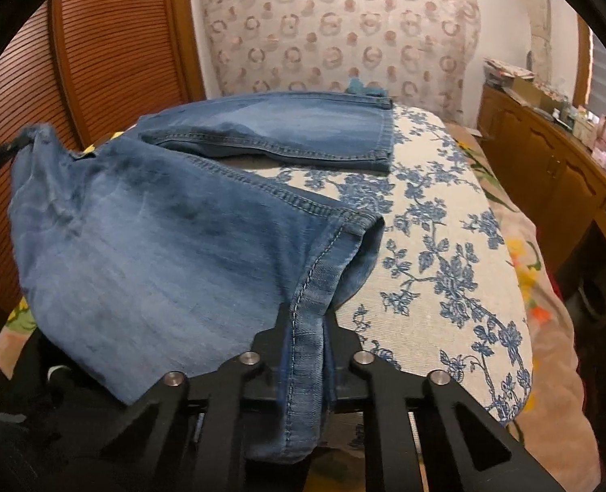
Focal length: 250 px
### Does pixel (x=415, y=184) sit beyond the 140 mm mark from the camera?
yes

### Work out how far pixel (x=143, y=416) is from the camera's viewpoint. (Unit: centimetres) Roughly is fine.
Seen from the camera, pixel (x=143, y=416) lies at a depth of 5 cm.

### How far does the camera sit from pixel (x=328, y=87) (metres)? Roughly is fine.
Along the camera's viewing axis, pixel (x=328, y=87) is 1.76 m out.

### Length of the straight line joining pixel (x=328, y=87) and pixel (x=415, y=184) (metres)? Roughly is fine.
The distance separating pixel (x=328, y=87) and pixel (x=415, y=184) is roughly 2.01 m.

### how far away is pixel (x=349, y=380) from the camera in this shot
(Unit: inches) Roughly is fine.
The estimated depth of pixel (x=349, y=380) from the camera is 3 in.

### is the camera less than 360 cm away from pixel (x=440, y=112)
yes

